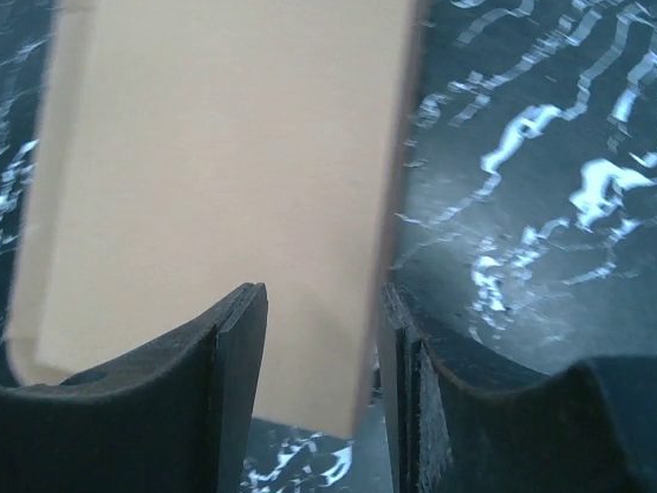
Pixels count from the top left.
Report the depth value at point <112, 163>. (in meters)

0.255 m

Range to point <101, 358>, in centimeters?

25.1 cm

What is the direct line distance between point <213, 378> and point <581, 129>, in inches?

9.7 in

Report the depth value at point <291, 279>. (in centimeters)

22.6 cm

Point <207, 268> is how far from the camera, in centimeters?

23.7 cm

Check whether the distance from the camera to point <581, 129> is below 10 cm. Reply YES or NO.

NO

